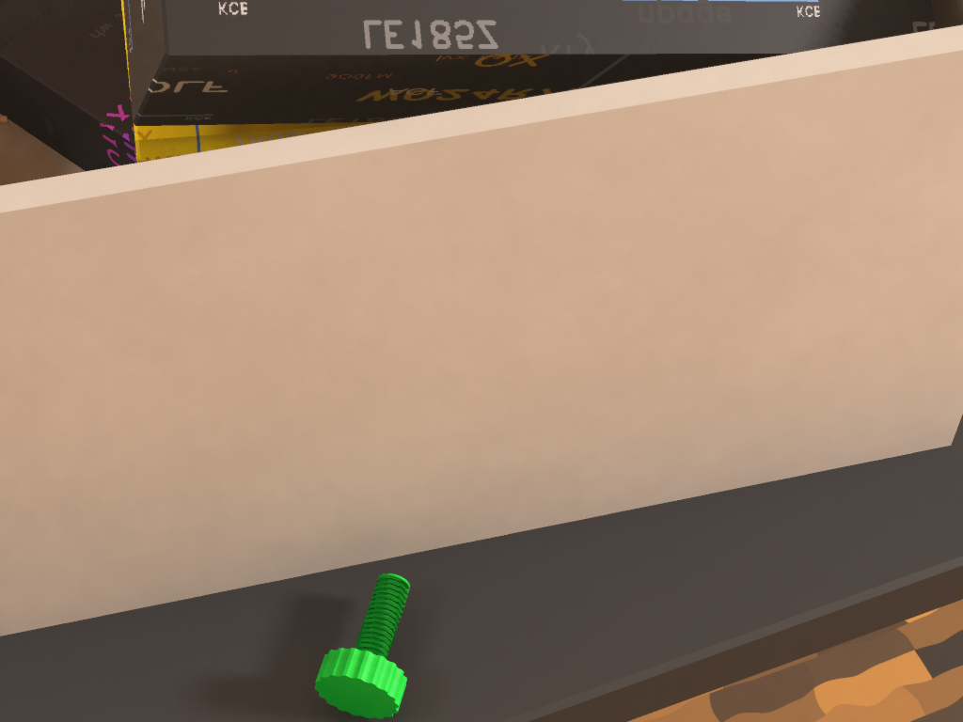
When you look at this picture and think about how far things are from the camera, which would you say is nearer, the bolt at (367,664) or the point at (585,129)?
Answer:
The point at (585,129)
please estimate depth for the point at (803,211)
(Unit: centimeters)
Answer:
~41.5 centimeters
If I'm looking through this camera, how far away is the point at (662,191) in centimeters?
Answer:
~39.7 centimeters
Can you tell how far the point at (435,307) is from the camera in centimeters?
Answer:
~41.2 centimeters
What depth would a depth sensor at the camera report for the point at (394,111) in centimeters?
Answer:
~43.8 centimeters
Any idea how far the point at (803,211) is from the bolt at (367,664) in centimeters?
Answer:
~16.6 centimeters
